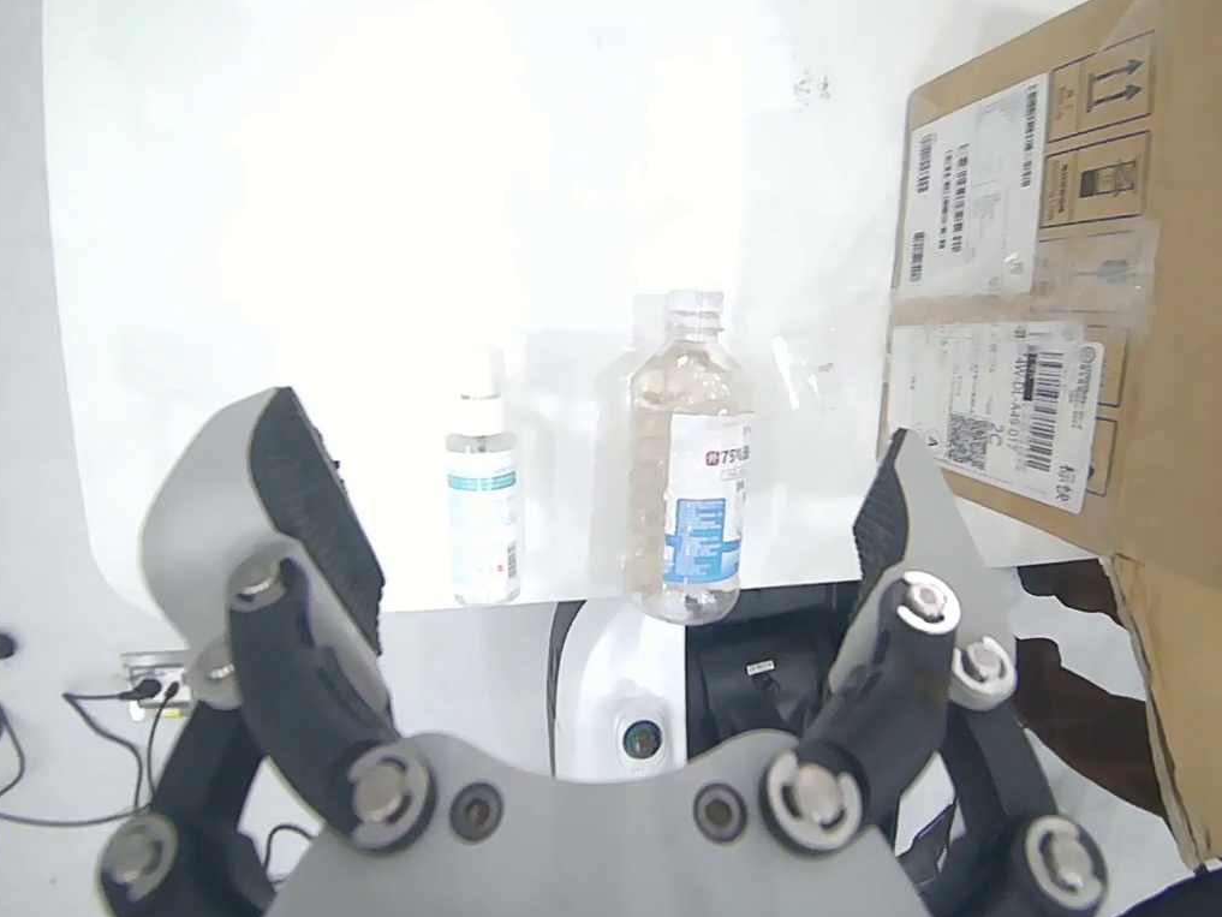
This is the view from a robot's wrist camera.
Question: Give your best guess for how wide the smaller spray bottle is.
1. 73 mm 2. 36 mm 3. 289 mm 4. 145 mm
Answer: 2. 36 mm

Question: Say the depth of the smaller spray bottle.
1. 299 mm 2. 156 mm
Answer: 1. 299 mm

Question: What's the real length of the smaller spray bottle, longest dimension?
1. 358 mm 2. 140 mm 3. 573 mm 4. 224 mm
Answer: 2. 140 mm

